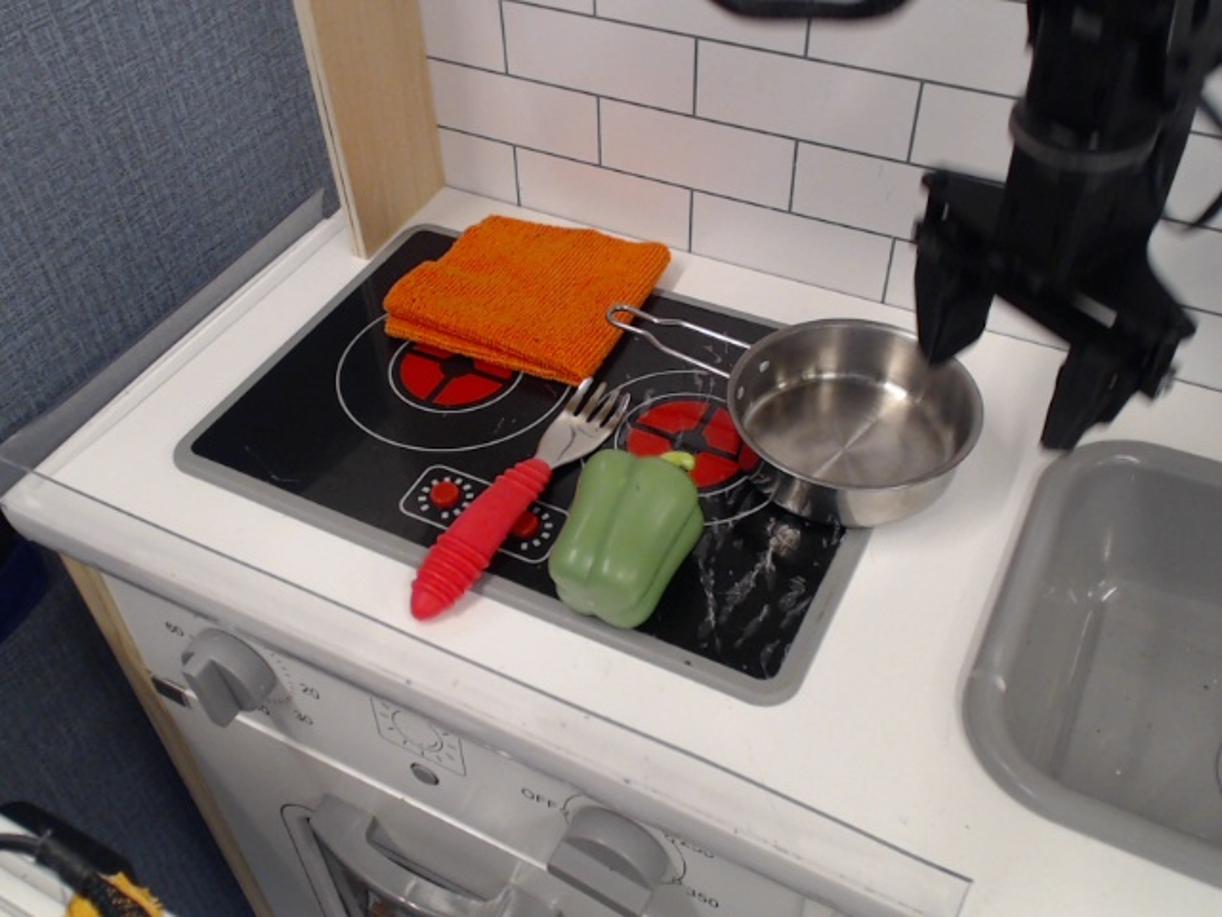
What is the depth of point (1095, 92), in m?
0.31
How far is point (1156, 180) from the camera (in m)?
0.35
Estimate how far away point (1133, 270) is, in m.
0.35
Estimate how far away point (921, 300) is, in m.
0.41
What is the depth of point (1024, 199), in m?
0.35
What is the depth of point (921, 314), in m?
0.41
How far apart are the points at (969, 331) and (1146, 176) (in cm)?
9.4
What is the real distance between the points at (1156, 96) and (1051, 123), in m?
0.03
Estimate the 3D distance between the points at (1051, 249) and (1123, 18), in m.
0.07
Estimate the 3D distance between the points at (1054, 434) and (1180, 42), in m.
0.14
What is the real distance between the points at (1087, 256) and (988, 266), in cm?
3.8
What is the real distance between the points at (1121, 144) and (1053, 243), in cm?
3.6
